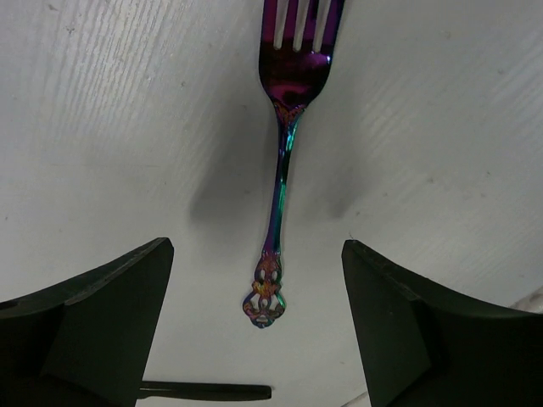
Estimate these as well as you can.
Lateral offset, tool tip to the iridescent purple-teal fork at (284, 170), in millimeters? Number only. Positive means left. -13
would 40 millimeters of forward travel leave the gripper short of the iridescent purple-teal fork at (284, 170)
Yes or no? No.
